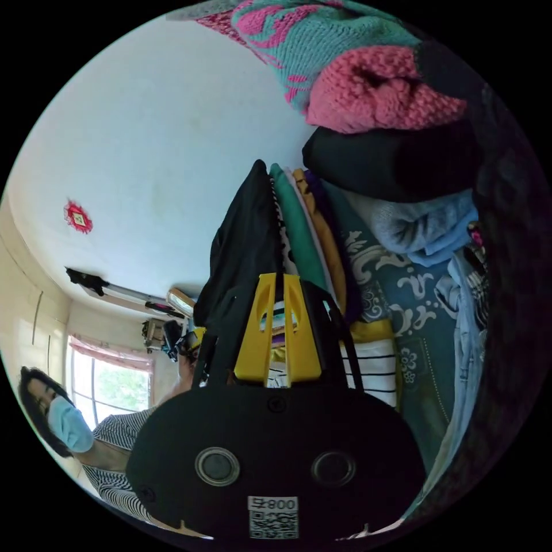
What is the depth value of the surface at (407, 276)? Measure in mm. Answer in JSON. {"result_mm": 198}
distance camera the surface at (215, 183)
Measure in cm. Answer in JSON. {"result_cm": 53}
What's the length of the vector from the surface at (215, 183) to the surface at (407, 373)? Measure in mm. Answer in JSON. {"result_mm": 755}
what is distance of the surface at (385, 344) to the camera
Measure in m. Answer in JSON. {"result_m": 0.17}
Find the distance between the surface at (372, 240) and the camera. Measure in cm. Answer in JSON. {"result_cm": 26}
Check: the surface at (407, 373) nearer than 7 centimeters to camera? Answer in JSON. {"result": false}
